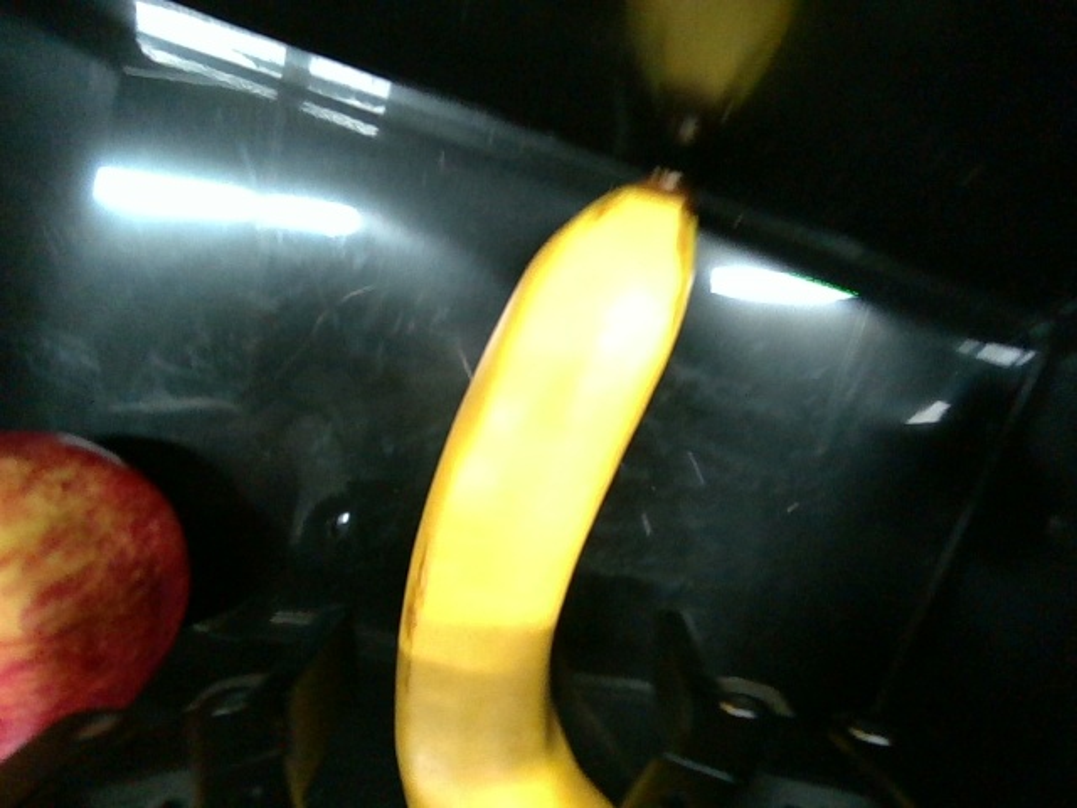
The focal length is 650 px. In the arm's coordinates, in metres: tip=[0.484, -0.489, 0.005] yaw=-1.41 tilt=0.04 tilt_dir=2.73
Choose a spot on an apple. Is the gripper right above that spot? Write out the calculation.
Apple: at (95, 576)
Going straight down, the gripper lands at: (503, 657)
Gap right in the picture ≈ -0.074 m
Gap up in the picture ≈ 0.036 m
Picture right, in the arm's axes = (cos(yaw), sin(yaw)) = (cos(-1.41), sin(-1.41)) = (0.160, -0.987)
Picture up, in the arm's axes = (-sin(yaw), cos(yaw)) = (0.987, 0.160)
Move = gap right × picture right + gap up × picture up = -0.074 × (0.160, -0.987) + 0.036 × (0.987, 0.160) = (0.024, 0.079) m
New position = tip + move = (0.484, -0.489) + (0.024, 0.079) = (0.508, -0.410) m
Distance to move = √(0.024² + 0.079²) = 0.083 m
Lined up (within 0.02 m)? 0.083 ≥ 0.02, so no
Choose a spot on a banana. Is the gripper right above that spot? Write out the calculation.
Banana: at (581, 344)
Going straight down, the gripper lands at: (503, 657)
Gap right in the picture ≈ 0.020 m
Gap up in the picture ≈ 0.079 m
Picture right, in the arm's axes = (cos(yaw), sin(yaw)) = (cos(-1.41), sin(-1.41)) = (0.160, -0.987)
Picture up, in the arm's axes = (-sin(yaw), cos(yaw)) = (0.987, 0.160)
Move = gap right × picture right + gap up × picture up = 0.020 × (0.160, -0.987) + 0.079 × (0.987, 0.160) = (0.081, -0.007) m
New position = tip + move = (0.484, -0.489) + (0.081, -0.007) = (0.565, -0.496) m
Distance to move = √(0.081² + (-0.007)²) = 0.081 m
Lined up (within 0.02 m)? 0.081 ≥ 0.02, so no
